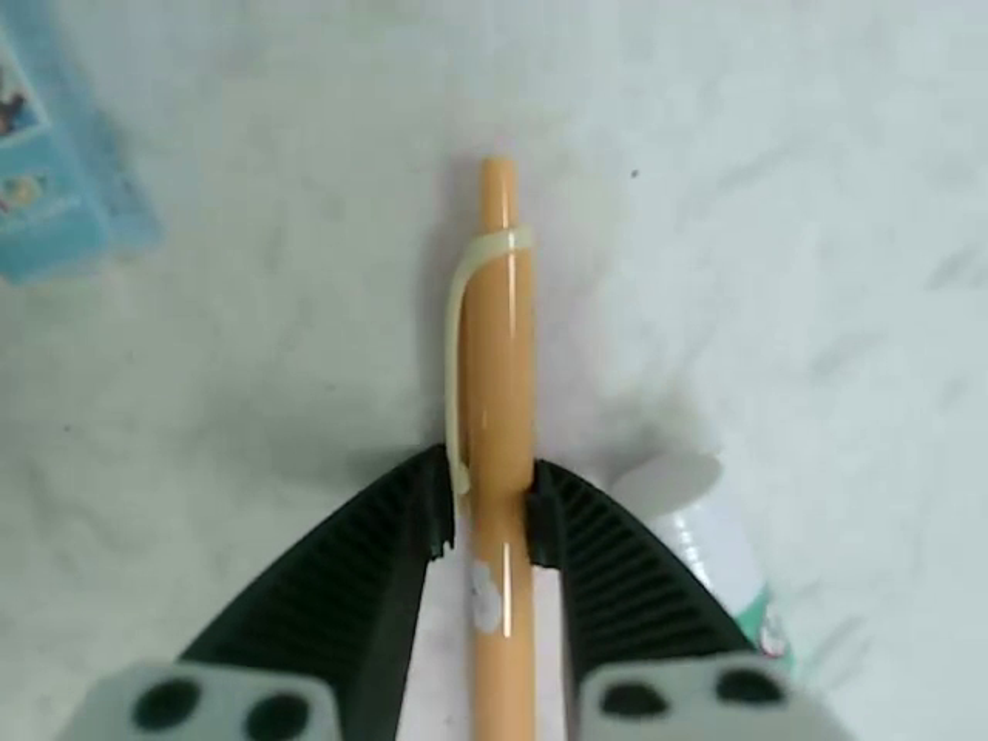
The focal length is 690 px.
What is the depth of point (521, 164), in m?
0.116
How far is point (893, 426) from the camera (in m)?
0.136
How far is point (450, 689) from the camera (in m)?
0.141
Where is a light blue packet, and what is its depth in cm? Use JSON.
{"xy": [62, 170], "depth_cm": 9.9}
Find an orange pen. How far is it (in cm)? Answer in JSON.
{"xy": [504, 354], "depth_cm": 12.0}
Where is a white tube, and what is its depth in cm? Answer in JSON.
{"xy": [704, 548], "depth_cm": 12.1}
